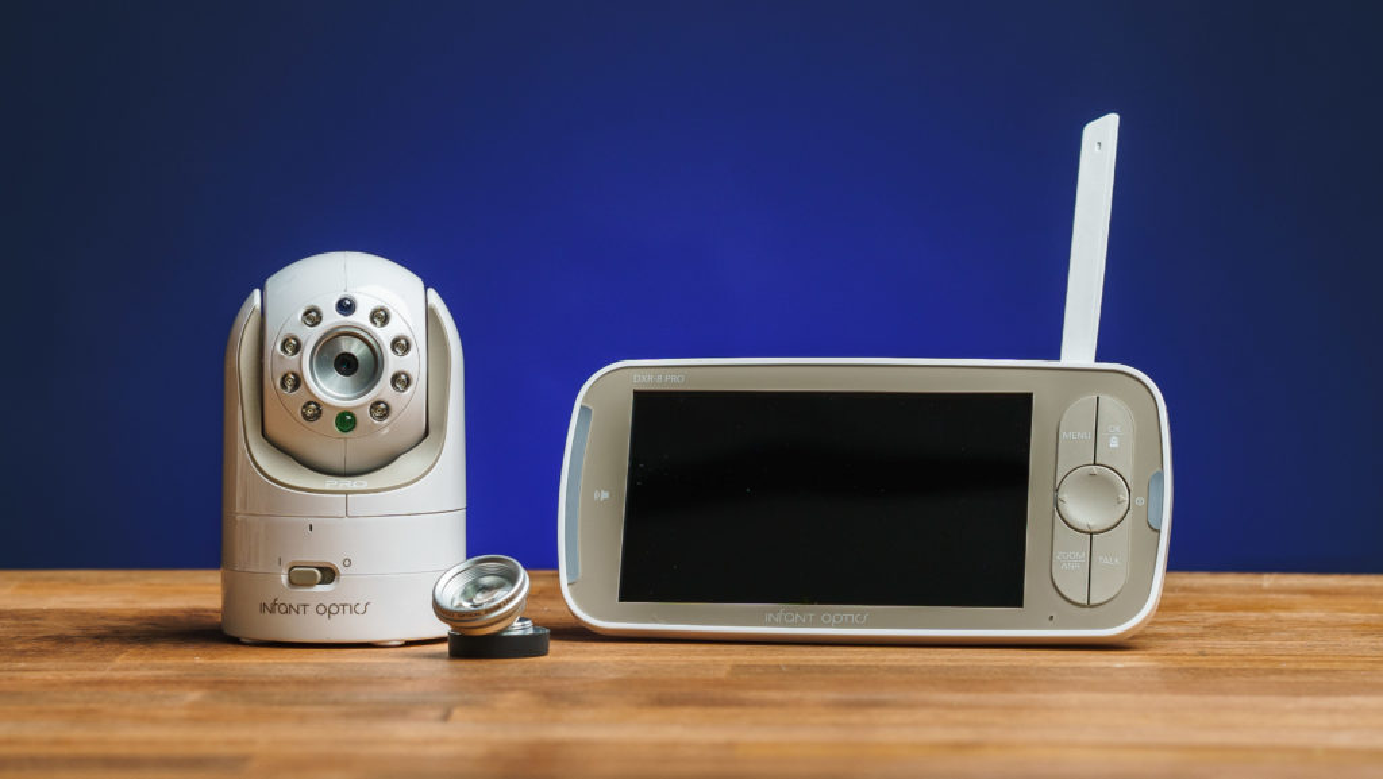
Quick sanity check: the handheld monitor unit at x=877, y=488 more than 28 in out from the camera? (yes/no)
no
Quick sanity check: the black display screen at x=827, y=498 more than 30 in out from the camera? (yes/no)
no
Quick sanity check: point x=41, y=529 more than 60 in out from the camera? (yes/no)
no
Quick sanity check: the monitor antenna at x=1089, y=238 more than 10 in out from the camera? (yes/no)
yes
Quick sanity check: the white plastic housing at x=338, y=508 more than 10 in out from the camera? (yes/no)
yes
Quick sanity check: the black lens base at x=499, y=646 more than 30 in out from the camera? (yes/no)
no
